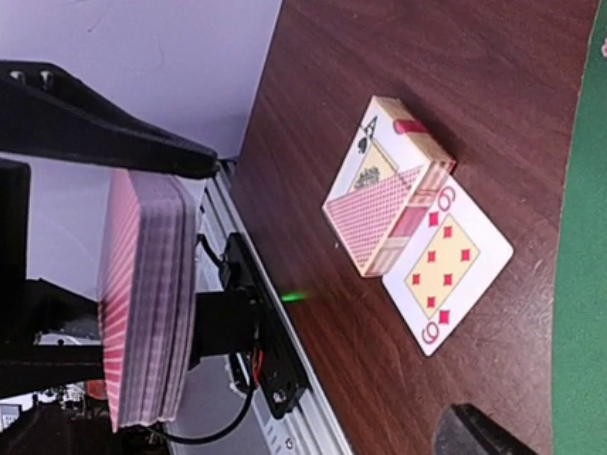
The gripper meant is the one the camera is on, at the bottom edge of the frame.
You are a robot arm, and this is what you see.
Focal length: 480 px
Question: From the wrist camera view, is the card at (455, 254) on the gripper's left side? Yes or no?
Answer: No

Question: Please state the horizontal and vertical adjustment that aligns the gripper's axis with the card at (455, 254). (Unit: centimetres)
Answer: Right 11.2cm / down 4.4cm

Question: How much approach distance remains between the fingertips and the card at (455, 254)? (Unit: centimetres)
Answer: Approx. 14.2cm

